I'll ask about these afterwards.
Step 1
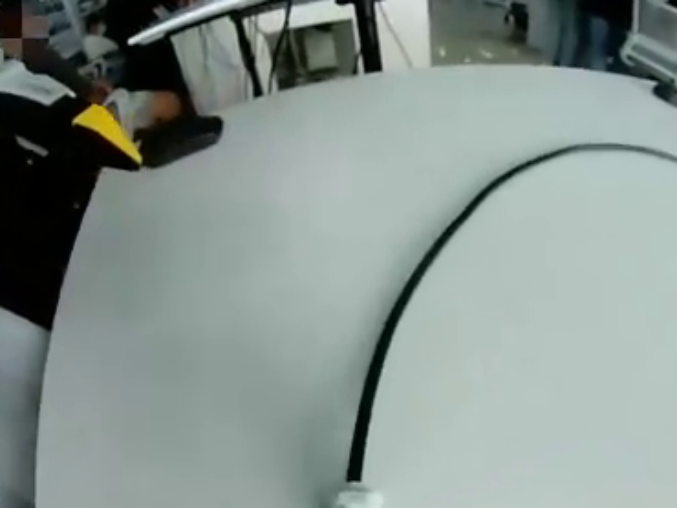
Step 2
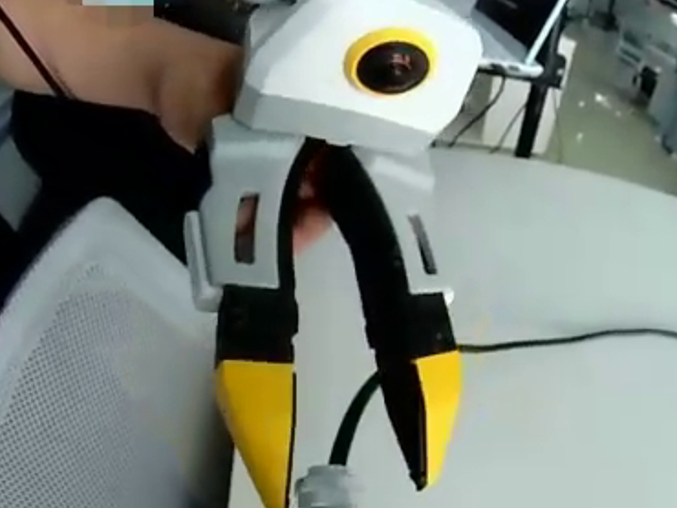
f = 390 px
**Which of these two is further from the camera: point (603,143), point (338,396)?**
Point (603,143)

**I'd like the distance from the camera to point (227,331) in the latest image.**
About 4.2 inches

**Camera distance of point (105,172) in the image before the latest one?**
About 16.0 inches

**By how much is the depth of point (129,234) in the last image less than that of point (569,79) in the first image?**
9.1 inches

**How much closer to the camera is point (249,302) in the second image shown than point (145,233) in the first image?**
7.2 inches

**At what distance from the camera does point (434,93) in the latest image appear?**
About 4.7 inches

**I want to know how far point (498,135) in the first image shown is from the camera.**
About 13.4 inches

